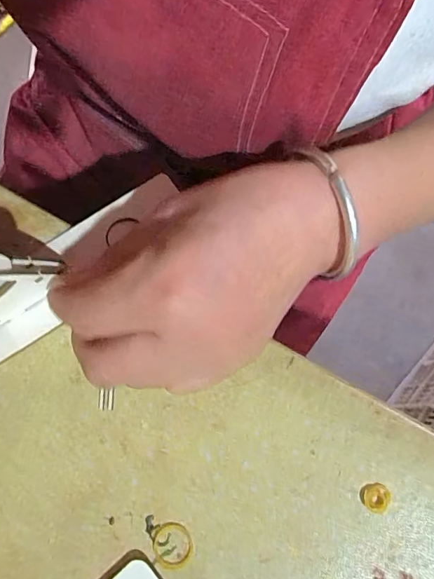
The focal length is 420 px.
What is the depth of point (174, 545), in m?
0.201
